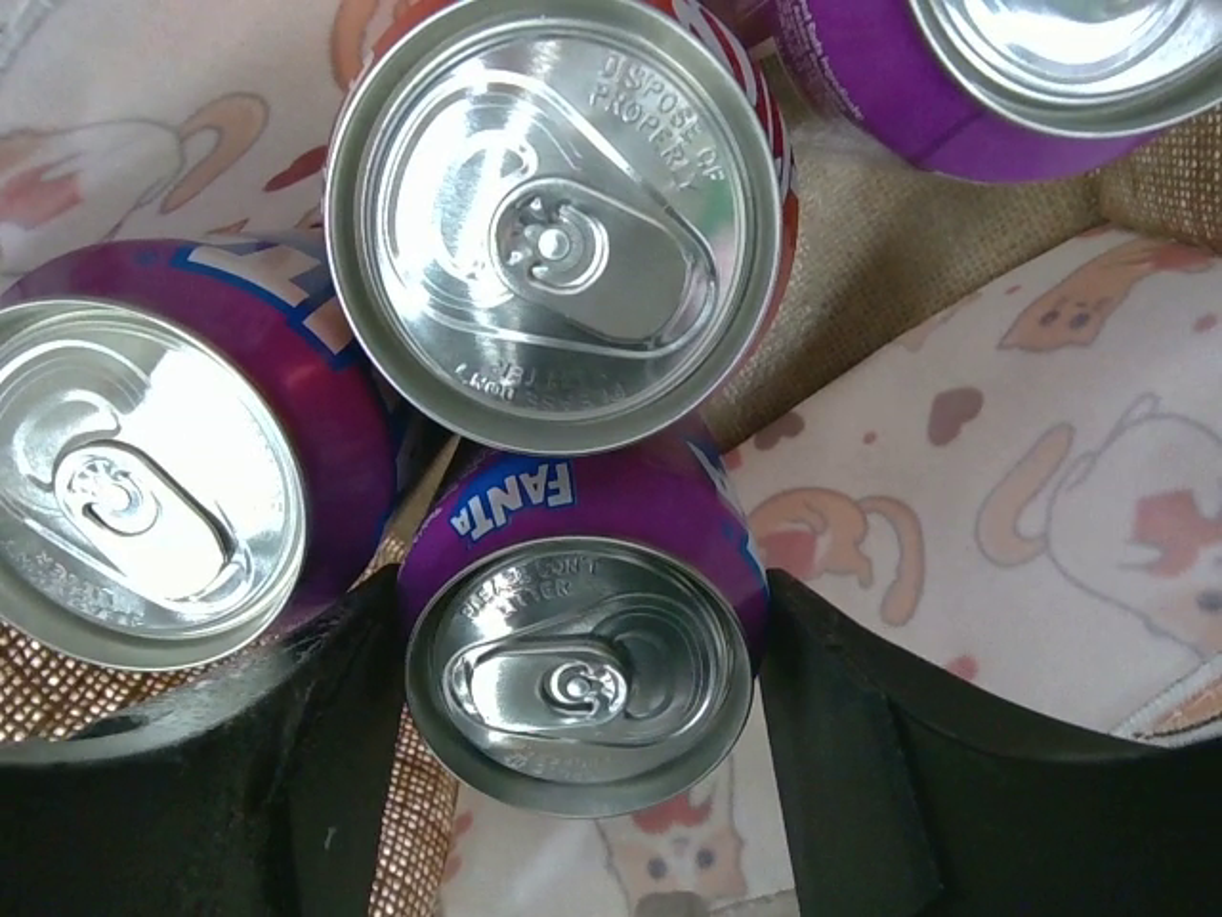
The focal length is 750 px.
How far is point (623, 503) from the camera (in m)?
0.11
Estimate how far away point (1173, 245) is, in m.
0.15
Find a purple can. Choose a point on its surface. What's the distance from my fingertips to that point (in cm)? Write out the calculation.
Where the fingertips would meet: at (592, 566), depth ≈ 14.9 cm
Purple can: at (583, 597), depth ≈ 10.7 cm
Ahead = object depth − fingertip depth = 10.7 − 14.9 = -4.2 cm
Right of the fingertips ≈ 0.0 cm
Down from the fingertips ≈ -0.1 cm
Total distance = √(ahead² + right² + down²) = √((-4.2)² + 0.0² + (-0.1)²) = 4.2 cm
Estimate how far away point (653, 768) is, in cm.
11.9
